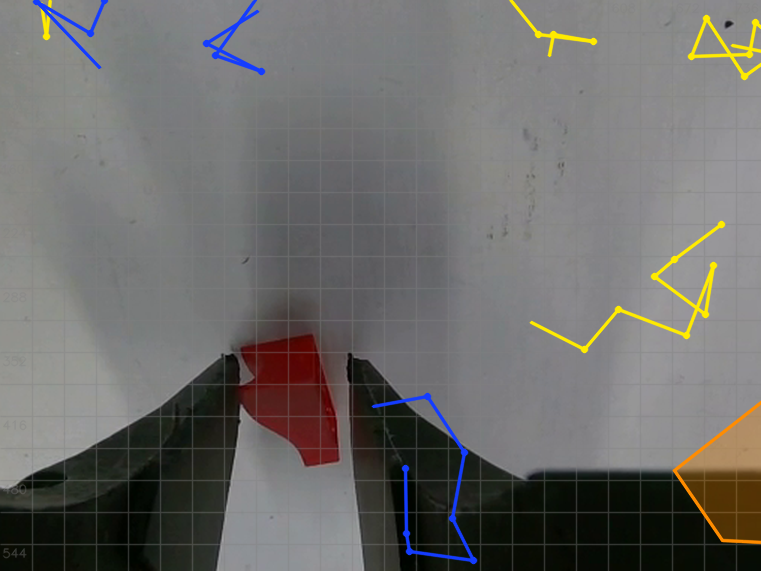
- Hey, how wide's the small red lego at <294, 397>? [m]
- Approx. 0.021 m
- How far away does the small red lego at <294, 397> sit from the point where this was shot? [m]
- Approx. 0.143 m
